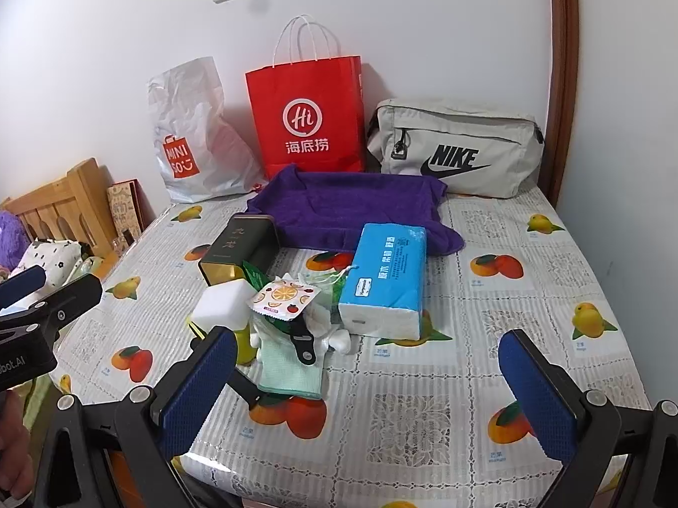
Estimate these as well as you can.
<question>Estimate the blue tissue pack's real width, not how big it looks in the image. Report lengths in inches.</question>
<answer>3.4</answer>
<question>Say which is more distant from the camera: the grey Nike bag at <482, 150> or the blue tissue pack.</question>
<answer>grey Nike bag</answer>
